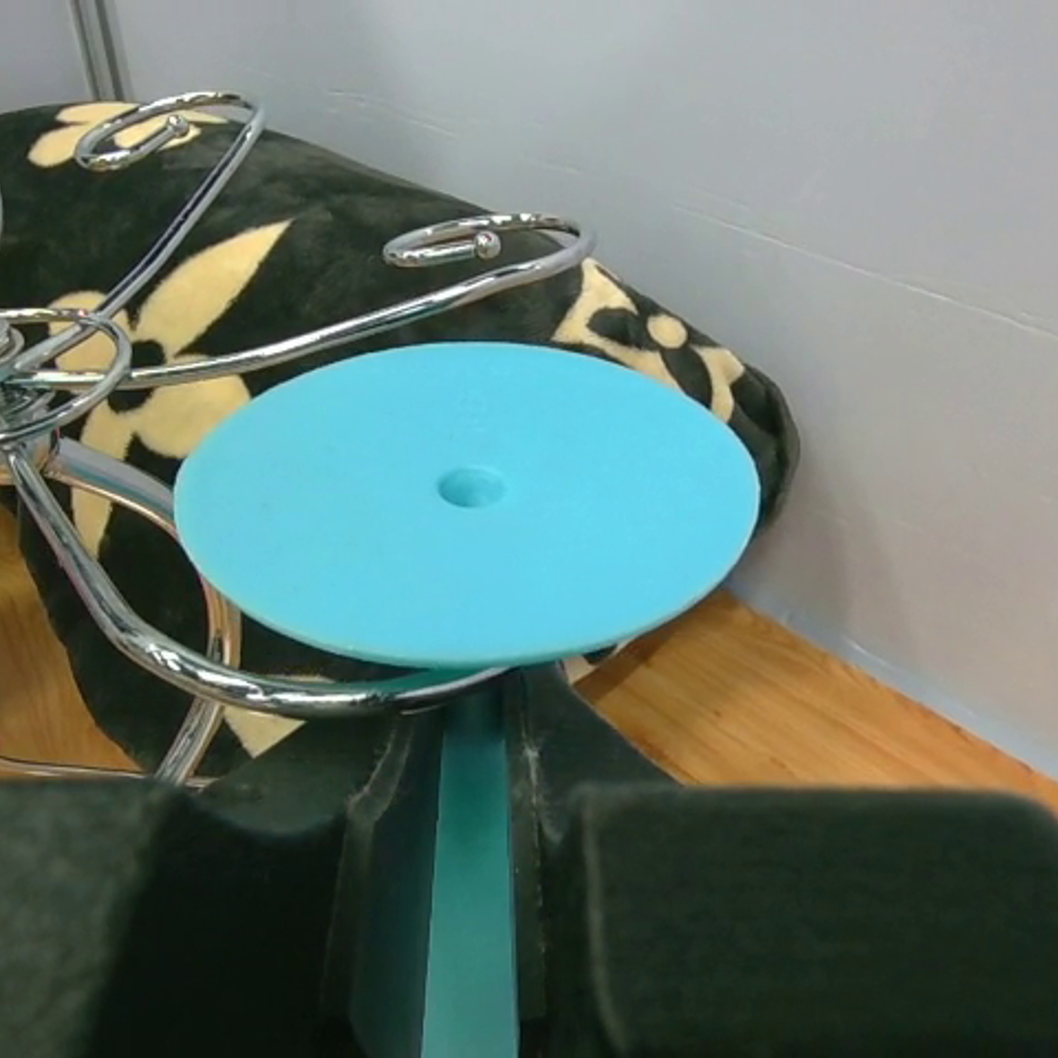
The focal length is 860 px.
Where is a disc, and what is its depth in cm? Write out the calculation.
Location: (455, 505)
Endpoints: (179, 525), (757, 484)
Size in the image = √((757 − 179)² + (525 − 484)²) = 579 px
Actual size ≈ 7.2 cm
Depth = focal length × actual size ÷ size in the image = 860 × 7.2 ÷ 579 = 10.7 cm
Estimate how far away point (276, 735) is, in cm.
32.0
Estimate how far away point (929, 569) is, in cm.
50.8
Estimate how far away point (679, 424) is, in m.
0.124
